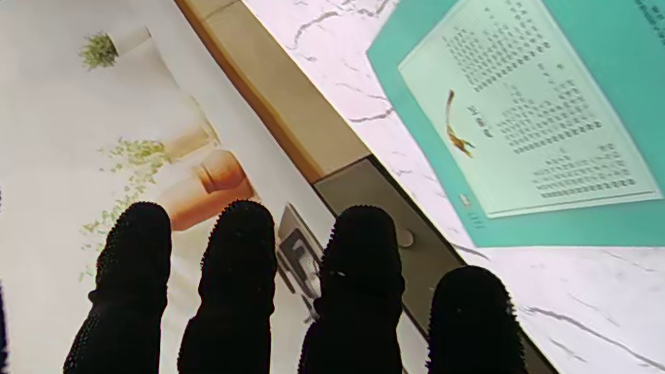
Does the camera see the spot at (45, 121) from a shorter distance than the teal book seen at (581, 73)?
No.

